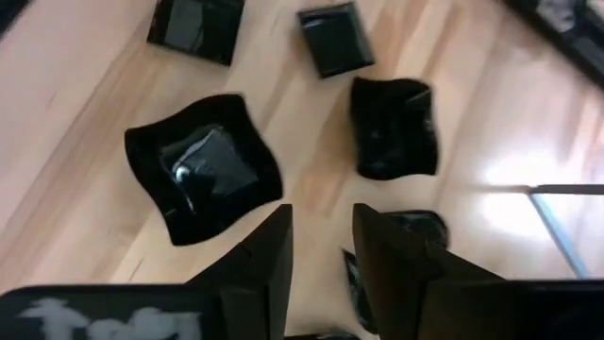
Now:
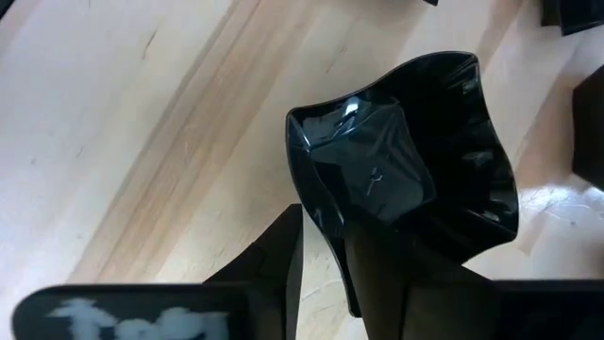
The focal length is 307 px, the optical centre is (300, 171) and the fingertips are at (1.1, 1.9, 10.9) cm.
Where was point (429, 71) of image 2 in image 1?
[217, 106]
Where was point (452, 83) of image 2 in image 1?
[233, 114]
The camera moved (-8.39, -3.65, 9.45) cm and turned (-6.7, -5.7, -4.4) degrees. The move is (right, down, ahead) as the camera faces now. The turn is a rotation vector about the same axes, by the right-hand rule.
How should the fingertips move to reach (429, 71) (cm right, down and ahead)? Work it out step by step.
Match in image 1: (217, 106)
Lens distortion: small
Corrected for the turn = (217, 106) rotated by (6.7, 5.7, 4.4) degrees = (253, 64)
Parallax in x = 253 - 429 = -176 px
Pixels from centre = 253 - 300 = -47 px
Depth = (focal length · move right - pixels from centre · move ahead) / parallax = (307 · (-8.39) - (-47) · 9.45) / (-176) = (-2575.73 - (-444.15)) / (-176) = -2131.58 / (-176) = 12.1 cm
Right of the camera = (x - centre x) · depth / focal length = (429 - 300) · 12.1 / 307 = 5.1 cm
Down from the camera = (y - centre y) · depth / focal length = (71 - 171) · 12.1 / 307 = -3.9 cm
Offset = (right, down, depth) - fingertips = (5.1, -3.9, 12.1) - (1.1, 1.9, 10.9) = (4.0, -5.8, 1.2) cm
Between the fingers? no
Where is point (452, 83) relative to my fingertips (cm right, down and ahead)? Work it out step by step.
Match in image 1: (233, 114)
Lens distortion: small
Corrected for the turn = (233, 114) rotated by (6.7, 5.7, 4.4) degrees = (269, 73)
Parallax in x = 269 - 452 = -183 px
Pixels from centre = 269 - 300 = -31 px
Depth = (focal length · move right - pixels from centre · move ahead) / parallax = (307 · (-8.39) - (-31) · 9.45) / (-183) = (-2575.73 - (-292.95)) / (-183) = -2282.78 / (-183) = 12.5 cm
Right of the camera = (x - centre x) · depth / focal length = (452 - 300) · 12.5 / 307 = 6.2 cm
Down from the camera = (y - centre y) · depth / focal length = (83 - 171) · 12.5 / 307 = -3.6 cm
Offset = (right, down, depth) - fingertips = (6.2, -3.6, 12.5) - (1.1, 1.9, 10.9) = (5.1, -5.5, 1.6) cm
Between the fingers? no
